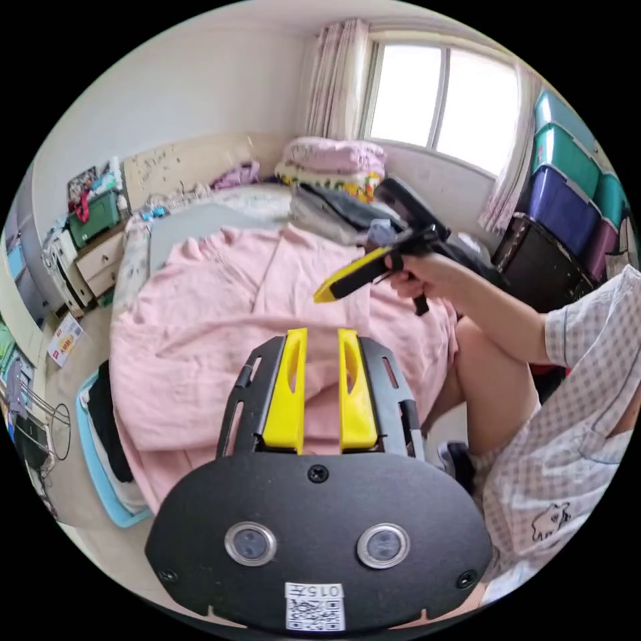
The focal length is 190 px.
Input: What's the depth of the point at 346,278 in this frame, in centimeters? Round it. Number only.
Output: 22
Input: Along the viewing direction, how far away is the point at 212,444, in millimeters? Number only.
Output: 182
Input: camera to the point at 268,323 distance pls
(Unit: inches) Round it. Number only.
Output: 13
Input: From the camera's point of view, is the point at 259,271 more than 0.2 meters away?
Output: yes
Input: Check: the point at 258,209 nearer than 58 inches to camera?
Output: yes
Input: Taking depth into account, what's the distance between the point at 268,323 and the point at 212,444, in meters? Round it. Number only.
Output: 0.22
